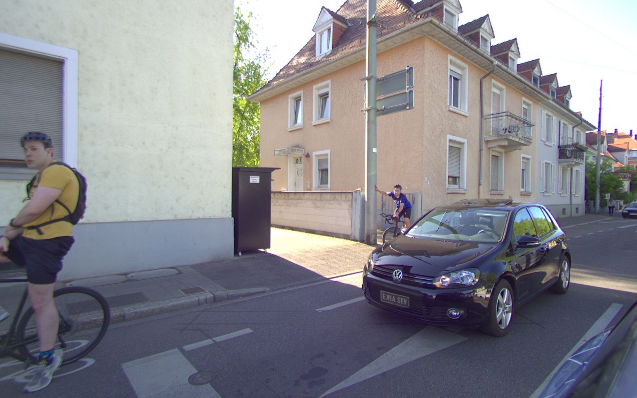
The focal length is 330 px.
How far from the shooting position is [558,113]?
2265 centimetres

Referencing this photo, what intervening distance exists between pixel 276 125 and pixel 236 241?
1313 cm

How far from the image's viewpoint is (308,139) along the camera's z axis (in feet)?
56.6

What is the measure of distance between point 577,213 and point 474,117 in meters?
18.7

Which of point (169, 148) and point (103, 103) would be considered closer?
point (103, 103)

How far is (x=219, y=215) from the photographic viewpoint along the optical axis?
7.05 metres

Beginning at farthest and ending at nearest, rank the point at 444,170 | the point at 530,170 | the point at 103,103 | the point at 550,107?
1. the point at 550,107
2. the point at 530,170
3. the point at 444,170
4. the point at 103,103

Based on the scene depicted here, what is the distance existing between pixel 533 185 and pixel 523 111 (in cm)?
437

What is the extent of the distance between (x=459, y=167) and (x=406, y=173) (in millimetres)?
3097

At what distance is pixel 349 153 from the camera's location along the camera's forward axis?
15.0 m

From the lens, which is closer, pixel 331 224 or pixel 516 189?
pixel 331 224

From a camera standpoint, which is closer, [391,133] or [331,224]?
[331,224]

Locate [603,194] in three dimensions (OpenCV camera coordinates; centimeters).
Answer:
(2766, -4, 3146)

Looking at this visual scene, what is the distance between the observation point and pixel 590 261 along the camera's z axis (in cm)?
795

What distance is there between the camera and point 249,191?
7535mm

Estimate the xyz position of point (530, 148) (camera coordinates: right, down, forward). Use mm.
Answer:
(12665, -2632, 19289)

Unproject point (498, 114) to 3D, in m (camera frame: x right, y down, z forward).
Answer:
(8.36, -3.54, 14.97)

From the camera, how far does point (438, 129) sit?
1274 centimetres

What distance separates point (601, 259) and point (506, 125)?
26.9 feet

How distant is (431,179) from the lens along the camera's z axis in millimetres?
12463

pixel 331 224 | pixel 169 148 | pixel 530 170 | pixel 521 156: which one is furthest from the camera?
pixel 530 170

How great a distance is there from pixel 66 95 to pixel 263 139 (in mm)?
15493

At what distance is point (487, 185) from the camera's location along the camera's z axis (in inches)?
614
